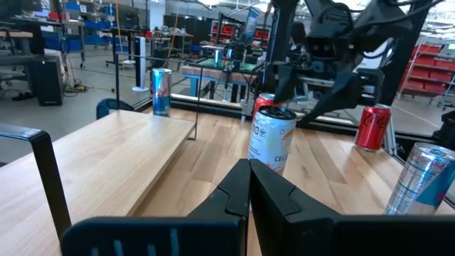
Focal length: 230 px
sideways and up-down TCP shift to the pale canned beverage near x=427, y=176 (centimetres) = right 25, down 11
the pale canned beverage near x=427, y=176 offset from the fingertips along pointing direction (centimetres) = 17
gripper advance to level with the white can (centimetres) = 20
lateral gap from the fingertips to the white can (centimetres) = right 5
